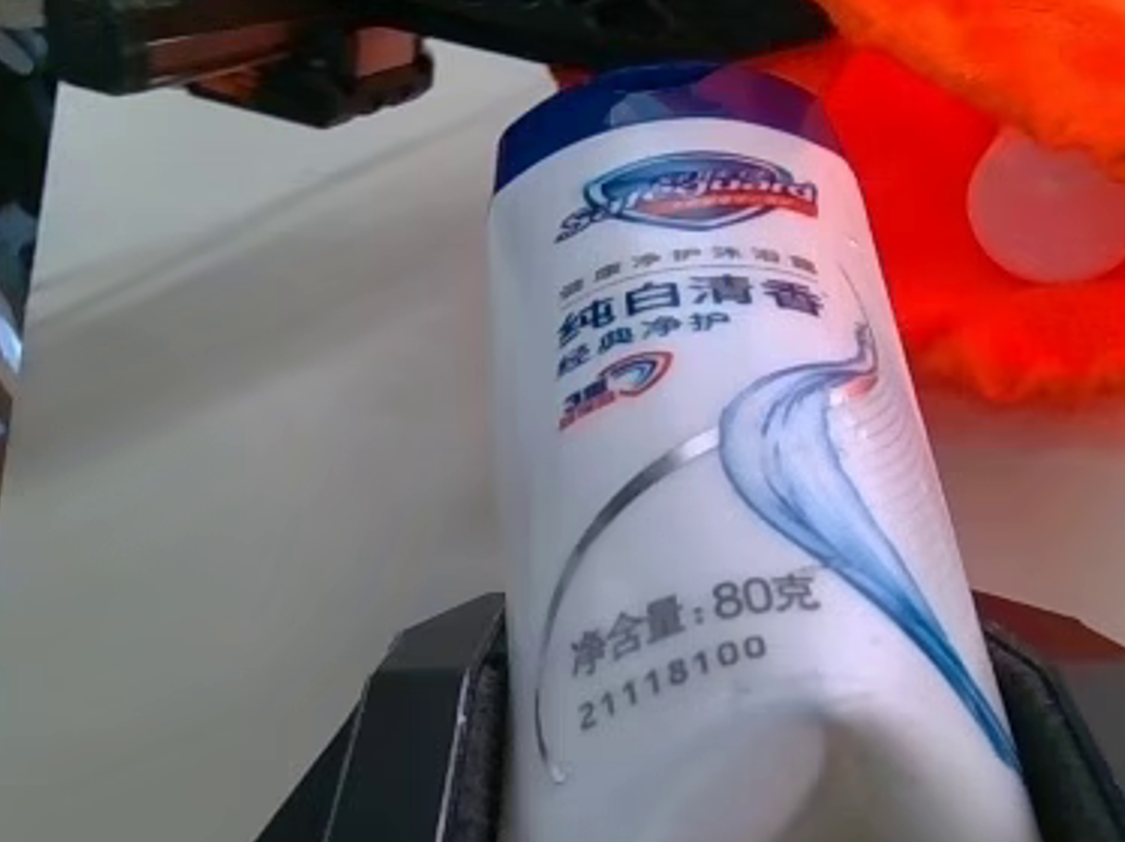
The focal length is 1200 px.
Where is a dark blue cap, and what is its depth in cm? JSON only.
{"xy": [675, 88], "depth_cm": 11.0}
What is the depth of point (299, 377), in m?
0.218
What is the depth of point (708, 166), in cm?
10.1
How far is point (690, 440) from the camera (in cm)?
7.6
